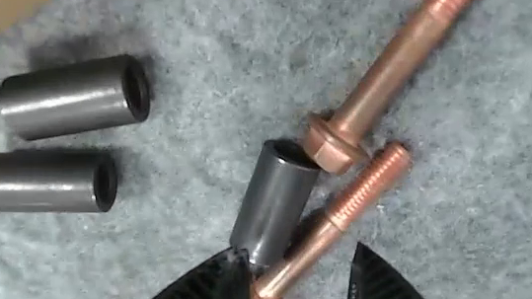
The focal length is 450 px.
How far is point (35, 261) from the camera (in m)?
0.16
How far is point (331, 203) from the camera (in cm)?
13.8
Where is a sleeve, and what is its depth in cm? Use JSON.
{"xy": [276, 199], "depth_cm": 12.5}
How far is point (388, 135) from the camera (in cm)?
12.9
